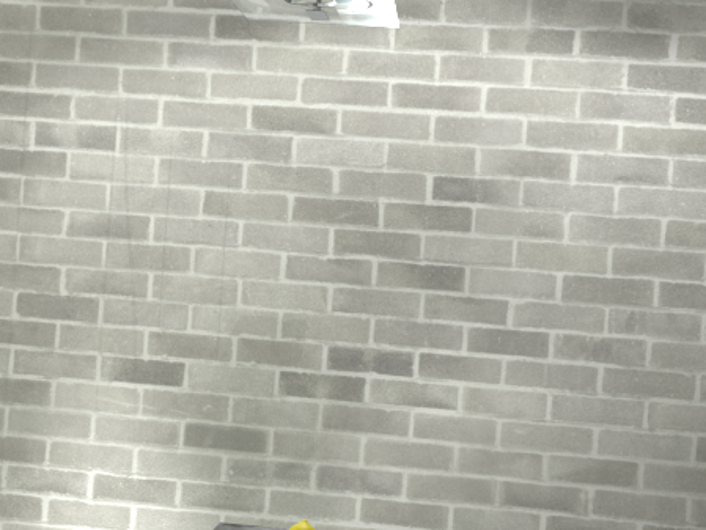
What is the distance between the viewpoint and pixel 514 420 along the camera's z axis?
13.4ft

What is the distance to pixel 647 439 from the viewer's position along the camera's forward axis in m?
4.06

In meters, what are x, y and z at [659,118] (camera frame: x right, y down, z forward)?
(0.88, -0.42, 4.06)

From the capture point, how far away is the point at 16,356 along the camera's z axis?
420cm

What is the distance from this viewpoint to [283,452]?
13.6 feet

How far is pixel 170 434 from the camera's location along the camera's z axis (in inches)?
164

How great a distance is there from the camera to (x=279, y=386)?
4139mm

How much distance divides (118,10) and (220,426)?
4.24 ft

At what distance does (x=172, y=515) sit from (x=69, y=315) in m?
0.68

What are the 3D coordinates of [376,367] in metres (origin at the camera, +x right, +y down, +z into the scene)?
(0.07, 0.30, 4.12)

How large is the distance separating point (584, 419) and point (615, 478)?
19cm

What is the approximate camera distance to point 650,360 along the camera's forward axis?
4.06 m

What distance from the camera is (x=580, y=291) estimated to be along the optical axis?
13.4 ft

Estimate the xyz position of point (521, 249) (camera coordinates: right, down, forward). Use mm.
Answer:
(486, -46, 4088)

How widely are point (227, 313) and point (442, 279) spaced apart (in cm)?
65

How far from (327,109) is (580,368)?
106cm

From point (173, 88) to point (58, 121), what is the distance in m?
0.37

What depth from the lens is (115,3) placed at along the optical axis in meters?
4.17
